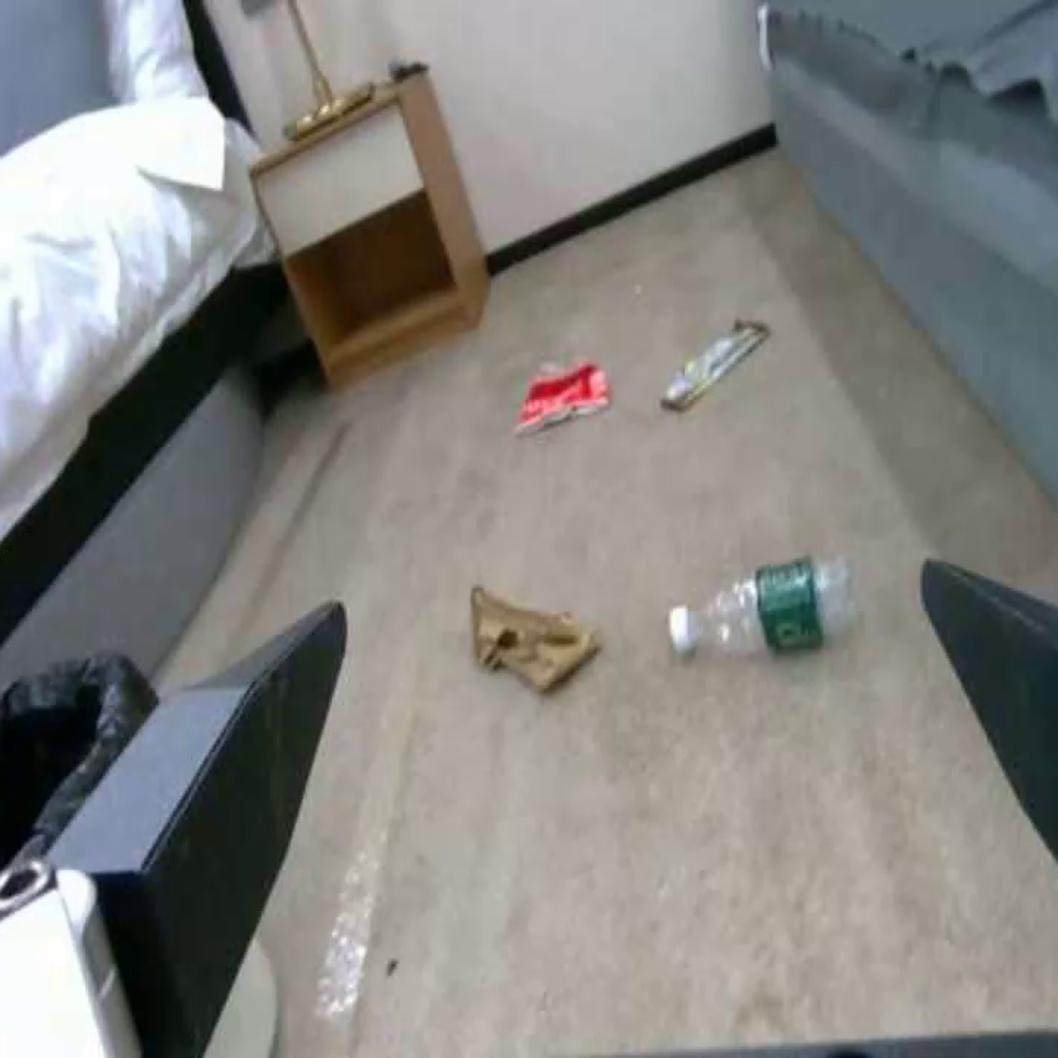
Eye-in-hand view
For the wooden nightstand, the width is 46.7 centimetres.
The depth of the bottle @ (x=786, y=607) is 67.3 centimetres.
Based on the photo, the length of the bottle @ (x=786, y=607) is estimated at 17.3 centimetres.
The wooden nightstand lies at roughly 165.9 centimetres from the camera.
